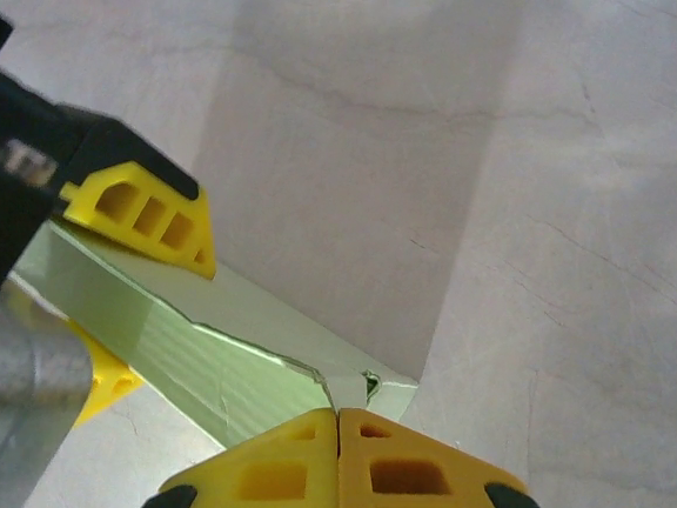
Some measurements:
Between the spot at pixel (662, 312) and the spot at pixel (344, 31), what's the distance?
[A] 23.4 inches
[B] 14.6 inches
[C] 9.0 inches
Answer: C
Depth check: is the spot at pixel (662, 312) in front of the spot at pixel (547, 47) from the camera's point of view?
[A] Yes
[B] No
Answer: A
Which object has the greater depth, the spot at pixel (344, 31) or the spot at pixel (464, 239)?
[A] the spot at pixel (344, 31)
[B] the spot at pixel (464, 239)
Answer: A
